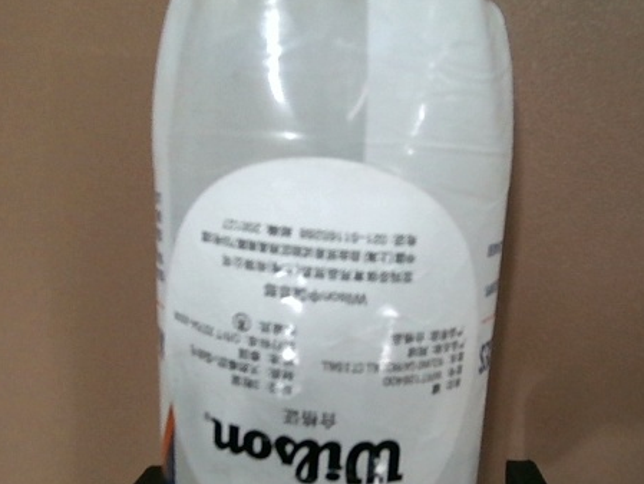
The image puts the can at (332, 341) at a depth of 3.9 inches.
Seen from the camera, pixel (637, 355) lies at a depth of 5.5 inches.
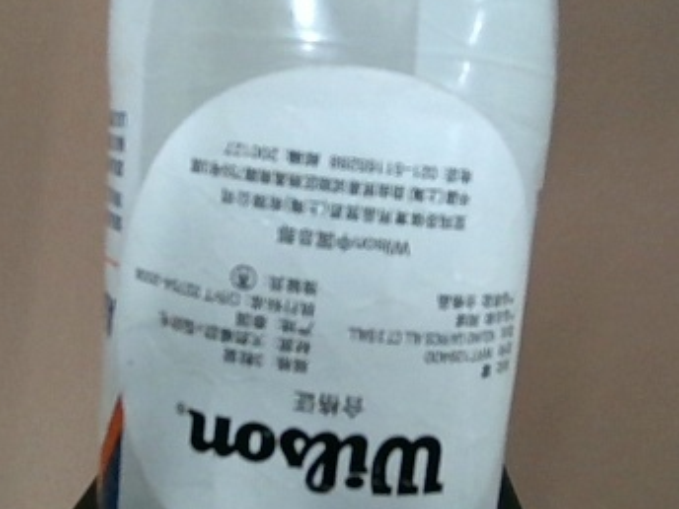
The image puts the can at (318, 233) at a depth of 4.1 inches.
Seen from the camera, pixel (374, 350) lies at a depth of 4.2 inches.
